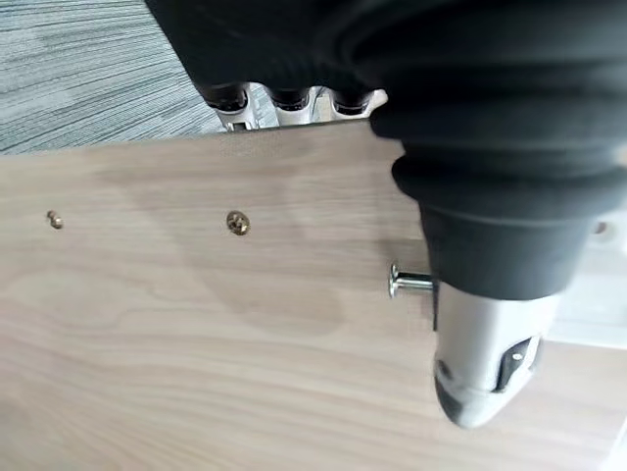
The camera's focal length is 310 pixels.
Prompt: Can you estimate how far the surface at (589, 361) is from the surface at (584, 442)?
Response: Approximately 3.8 cm.

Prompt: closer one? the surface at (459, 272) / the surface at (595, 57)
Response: The surface at (595, 57).

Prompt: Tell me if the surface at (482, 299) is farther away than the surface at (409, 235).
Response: No.

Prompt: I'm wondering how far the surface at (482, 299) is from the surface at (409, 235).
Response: Approximately 3.3 cm.

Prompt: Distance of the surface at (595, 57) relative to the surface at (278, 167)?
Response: Approximately 7.6 cm.

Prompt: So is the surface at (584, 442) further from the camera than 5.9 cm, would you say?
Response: Yes.

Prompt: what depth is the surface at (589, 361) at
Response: Approximately 8.1 cm.

